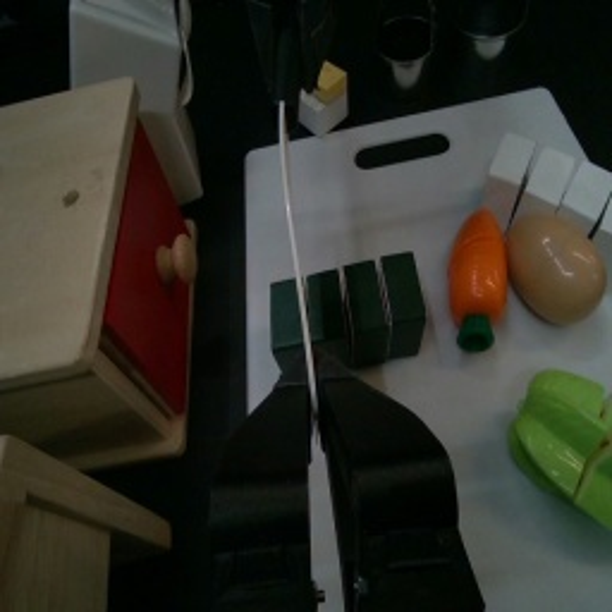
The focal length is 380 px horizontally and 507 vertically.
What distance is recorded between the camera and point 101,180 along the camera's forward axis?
183mm

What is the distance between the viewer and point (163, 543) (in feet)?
0.646

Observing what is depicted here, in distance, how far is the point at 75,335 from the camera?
14.8 cm

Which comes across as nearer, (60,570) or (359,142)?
(60,570)

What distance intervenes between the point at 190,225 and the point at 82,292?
0.144 meters

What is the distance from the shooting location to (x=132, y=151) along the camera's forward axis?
0.213 m

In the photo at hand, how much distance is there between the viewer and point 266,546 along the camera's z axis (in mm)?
70

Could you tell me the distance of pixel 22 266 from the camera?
0.545 ft

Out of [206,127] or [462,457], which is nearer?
[462,457]

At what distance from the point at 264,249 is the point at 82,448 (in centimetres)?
14.9

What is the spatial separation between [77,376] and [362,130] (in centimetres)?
25.3

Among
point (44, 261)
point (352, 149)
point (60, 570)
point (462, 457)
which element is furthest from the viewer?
point (352, 149)

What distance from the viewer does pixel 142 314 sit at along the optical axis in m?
0.198

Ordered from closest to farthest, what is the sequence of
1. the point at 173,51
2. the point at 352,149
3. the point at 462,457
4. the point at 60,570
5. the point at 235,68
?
the point at 60,570 → the point at 462,457 → the point at 173,51 → the point at 352,149 → the point at 235,68

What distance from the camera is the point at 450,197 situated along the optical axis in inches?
10.84

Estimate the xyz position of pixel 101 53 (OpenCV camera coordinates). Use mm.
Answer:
(-126, -118, 228)

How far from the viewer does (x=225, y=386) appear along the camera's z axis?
0.240m

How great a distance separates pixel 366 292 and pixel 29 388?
159 millimetres

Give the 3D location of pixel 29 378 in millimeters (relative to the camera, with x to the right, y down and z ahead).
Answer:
(-109, 21, 146)

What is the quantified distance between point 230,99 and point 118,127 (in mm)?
184

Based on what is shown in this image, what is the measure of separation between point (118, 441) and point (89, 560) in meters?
0.066

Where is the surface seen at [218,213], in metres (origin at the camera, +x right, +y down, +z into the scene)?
(-0.071, -0.057, 0.302)
